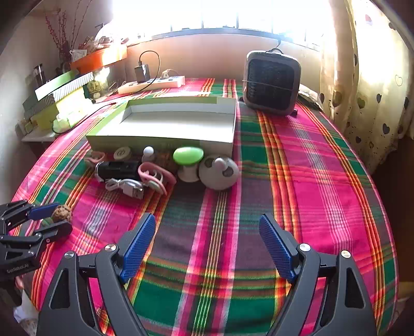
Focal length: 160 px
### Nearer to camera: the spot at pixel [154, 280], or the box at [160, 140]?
the spot at pixel [154, 280]

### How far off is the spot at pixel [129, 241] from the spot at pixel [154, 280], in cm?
approximately 6.2 cm

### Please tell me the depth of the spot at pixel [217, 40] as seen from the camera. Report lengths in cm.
approximately 46.6 cm

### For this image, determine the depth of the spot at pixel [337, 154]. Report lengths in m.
approximately 0.214 m

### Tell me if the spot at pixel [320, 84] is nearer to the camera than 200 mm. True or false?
false

